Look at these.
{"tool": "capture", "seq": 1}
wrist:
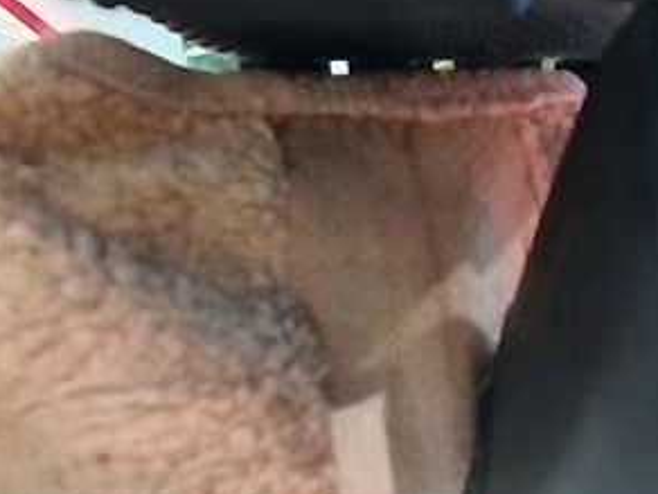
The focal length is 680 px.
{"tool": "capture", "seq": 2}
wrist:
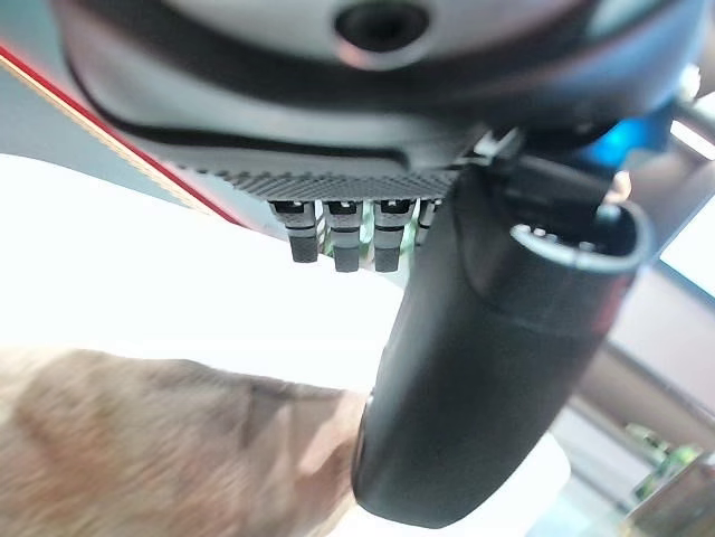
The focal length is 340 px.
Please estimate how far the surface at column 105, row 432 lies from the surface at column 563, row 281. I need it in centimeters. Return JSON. {"estimate_cm": 13.2}
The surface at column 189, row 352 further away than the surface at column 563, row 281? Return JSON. {"estimate": true}
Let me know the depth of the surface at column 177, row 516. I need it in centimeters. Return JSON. {"estimate_cm": 9.9}
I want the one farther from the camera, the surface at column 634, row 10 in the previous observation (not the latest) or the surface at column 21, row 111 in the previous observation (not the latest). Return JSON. {"estimate": "surface at column 21, row 111 in the previous observation (not the latest)"}
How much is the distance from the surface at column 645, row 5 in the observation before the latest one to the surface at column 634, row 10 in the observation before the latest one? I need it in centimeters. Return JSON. {"estimate_cm": 0.2}
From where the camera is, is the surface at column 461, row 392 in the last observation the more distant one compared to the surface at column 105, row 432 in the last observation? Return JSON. {"estimate": false}
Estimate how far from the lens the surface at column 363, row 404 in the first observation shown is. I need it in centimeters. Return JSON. {"estimate_cm": 8.1}
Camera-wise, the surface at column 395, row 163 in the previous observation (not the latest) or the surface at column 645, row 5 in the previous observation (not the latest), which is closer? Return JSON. {"estimate": "surface at column 645, row 5 in the previous observation (not the latest)"}
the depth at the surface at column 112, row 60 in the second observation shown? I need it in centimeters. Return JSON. {"estimate_cm": 4.5}
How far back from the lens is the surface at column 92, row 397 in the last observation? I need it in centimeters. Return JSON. {"estimate_cm": 10.9}
